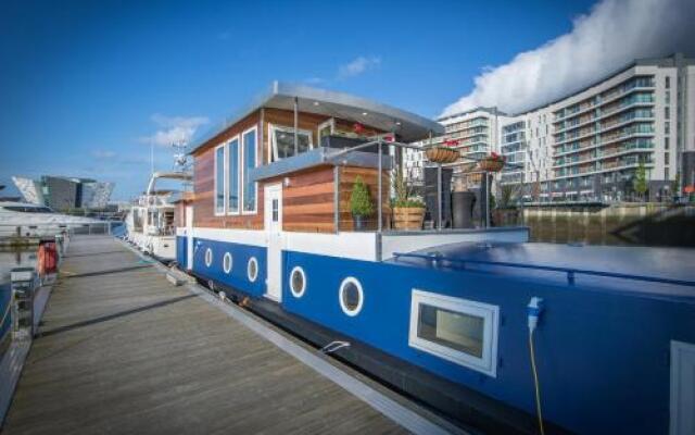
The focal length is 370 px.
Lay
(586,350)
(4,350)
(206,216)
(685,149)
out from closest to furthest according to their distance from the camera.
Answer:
1. (586,350)
2. (4,350)
3. (206,216)
4. (685,149)

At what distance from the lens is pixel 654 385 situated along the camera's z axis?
8.63 ft

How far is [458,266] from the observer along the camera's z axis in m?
4.21

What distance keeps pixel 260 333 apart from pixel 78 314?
414cm

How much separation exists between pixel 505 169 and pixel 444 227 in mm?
2069

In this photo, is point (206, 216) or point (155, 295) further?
point (206, 216)

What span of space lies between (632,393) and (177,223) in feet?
51.8

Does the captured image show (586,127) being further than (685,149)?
Yes

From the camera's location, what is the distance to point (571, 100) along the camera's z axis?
256ft

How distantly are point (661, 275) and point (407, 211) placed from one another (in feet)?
10.2

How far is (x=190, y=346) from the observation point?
5570 mm

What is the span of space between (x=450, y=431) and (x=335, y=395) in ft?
4.16

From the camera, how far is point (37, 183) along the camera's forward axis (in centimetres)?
7888

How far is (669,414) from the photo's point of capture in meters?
2.54

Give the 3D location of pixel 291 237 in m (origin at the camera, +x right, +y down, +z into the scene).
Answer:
(-1.05, 0.38, 6.90)

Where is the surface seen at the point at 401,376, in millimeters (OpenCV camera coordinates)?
(638, 1888, 4375)

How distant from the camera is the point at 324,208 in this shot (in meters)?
6.19

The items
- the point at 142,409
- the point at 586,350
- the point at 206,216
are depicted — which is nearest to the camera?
the point at 586,350

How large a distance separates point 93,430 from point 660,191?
258 feet

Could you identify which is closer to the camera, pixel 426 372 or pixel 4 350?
pixel 426 372

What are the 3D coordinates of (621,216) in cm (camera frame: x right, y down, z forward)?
(3252, -6, 4372)

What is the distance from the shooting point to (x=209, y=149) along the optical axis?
11500mm

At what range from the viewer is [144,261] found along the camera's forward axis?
51.3ft
